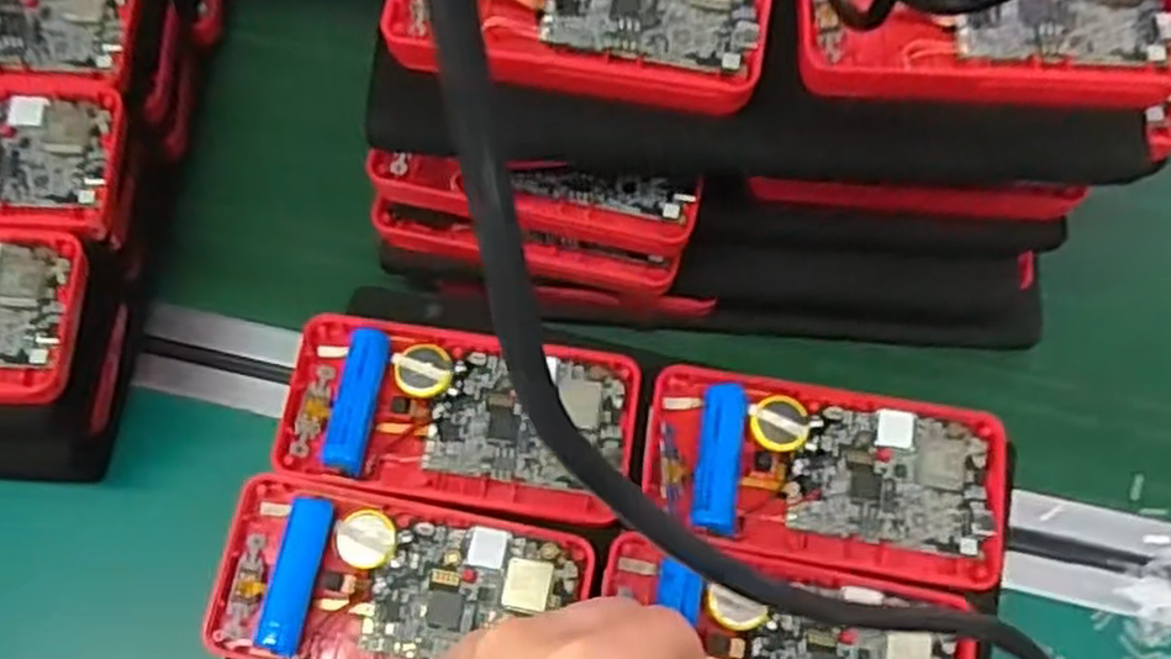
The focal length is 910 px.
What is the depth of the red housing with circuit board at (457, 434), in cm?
31.4
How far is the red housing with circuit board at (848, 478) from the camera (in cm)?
31.0
